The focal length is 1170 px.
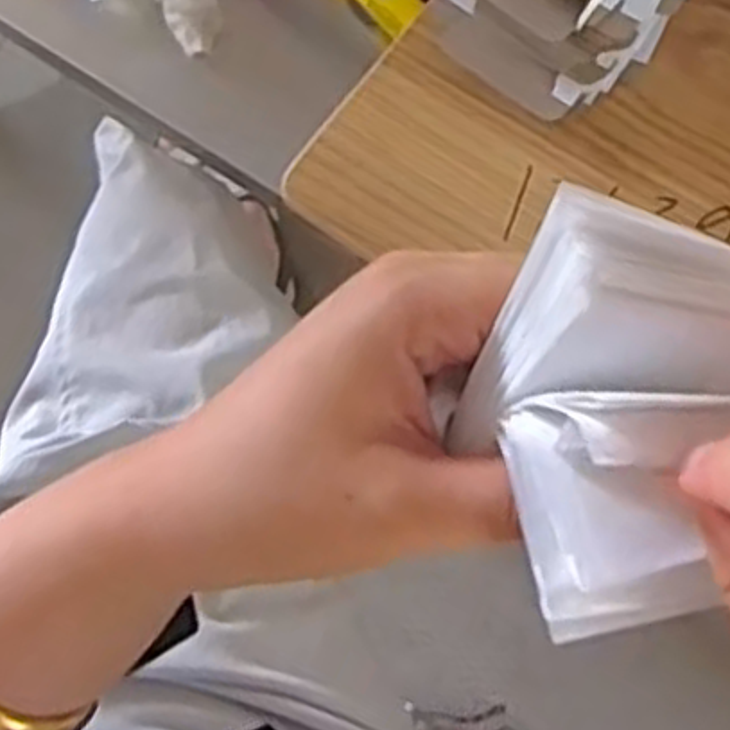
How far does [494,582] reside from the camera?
1091 millimetres

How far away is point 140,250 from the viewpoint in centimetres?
66.9

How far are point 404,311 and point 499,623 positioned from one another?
2.856 ft

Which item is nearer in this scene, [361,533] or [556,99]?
[361,533]

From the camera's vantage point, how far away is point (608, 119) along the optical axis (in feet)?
2.152

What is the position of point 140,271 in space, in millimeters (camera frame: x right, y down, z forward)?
(-124, -53, 659)

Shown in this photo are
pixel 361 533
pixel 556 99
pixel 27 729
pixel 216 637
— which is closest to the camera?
pixel 361 533

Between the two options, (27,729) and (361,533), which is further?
(27,729)

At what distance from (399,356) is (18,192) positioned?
106.3cm

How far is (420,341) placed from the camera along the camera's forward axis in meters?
0.275

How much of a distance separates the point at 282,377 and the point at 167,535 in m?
0.046

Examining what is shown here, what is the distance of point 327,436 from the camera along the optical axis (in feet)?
0.905

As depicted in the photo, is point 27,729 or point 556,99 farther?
point 556,99

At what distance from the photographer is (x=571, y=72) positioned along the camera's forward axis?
643 mm

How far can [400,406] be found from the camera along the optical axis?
0.920 feet

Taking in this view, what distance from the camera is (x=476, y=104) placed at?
2.176 ft

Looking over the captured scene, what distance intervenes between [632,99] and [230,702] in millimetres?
388

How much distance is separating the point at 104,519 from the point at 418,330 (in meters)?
0.091

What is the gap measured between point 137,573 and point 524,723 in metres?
0.871

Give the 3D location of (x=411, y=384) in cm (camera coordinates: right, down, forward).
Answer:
(1.1, 0.4, 28.0)

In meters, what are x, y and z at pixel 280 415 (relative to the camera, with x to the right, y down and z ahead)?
(-0.020, 0.011, 0.281)

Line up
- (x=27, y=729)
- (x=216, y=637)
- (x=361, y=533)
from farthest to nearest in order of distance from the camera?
(x=216, y=637), (x=27, y=729), (x=361, y=533)

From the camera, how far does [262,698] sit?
21.28 inches
